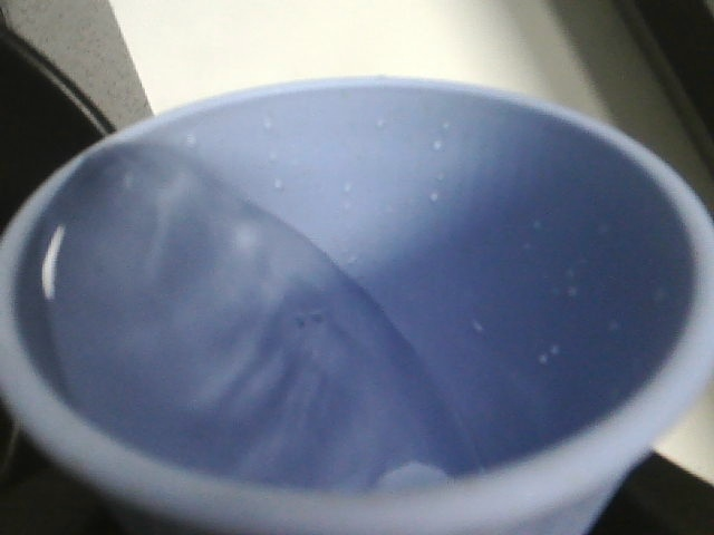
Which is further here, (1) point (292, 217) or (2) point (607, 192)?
(1) point (292, 217)

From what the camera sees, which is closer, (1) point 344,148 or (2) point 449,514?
(2) point 449,514

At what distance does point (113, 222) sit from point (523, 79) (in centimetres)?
27.9

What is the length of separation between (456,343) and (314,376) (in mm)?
36

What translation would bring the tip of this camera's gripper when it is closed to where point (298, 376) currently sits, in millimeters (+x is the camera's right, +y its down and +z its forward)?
(-16, -2, 17)

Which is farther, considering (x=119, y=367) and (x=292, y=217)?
(x=292, y=217)

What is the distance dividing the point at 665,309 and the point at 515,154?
4.4 centimetres

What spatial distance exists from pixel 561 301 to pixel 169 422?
7.8cm

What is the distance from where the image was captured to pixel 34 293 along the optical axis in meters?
0.076

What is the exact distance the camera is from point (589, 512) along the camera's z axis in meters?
0.064

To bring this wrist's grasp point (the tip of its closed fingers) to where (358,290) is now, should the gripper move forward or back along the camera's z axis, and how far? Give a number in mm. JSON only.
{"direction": "forward", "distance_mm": 24}

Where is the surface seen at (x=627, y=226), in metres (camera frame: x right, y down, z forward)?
(0.041, -0.005, 0.085)

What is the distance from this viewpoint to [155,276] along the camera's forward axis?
4.21 inches

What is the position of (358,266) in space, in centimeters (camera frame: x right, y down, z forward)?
(-0.1, 0.3, 13.9)

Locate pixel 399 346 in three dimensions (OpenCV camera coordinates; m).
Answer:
(0.010, 0.024, 0.142)

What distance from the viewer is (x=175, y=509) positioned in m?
0.064

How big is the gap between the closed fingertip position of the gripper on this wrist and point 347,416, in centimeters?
1.9

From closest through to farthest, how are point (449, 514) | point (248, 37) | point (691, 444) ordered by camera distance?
point (449, 514)
point (691, 444)
point (248, 37)

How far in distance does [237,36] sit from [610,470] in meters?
0.407

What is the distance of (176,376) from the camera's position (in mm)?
111

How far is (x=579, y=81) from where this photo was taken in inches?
12.08

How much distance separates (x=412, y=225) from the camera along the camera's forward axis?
0.427ft

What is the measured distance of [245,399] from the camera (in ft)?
0.313

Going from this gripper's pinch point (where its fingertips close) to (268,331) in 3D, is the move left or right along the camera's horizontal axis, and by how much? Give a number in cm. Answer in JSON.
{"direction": "left", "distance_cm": 2.3}

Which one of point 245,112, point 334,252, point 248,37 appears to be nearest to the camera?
point 245,112

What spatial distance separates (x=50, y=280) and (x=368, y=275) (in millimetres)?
75

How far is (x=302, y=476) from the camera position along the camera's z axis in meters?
0.122
